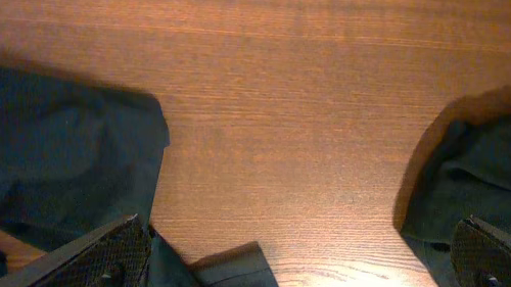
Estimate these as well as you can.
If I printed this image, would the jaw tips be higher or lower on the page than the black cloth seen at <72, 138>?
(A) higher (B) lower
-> B
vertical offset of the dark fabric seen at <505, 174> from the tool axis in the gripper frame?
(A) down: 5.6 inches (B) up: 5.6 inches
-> A
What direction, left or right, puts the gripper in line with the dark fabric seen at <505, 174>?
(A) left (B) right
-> B
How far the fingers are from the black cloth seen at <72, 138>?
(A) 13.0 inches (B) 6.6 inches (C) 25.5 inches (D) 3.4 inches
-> A
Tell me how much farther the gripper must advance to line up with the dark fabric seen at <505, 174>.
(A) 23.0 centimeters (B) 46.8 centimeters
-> A
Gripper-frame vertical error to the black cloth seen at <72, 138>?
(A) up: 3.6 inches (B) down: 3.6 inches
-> B
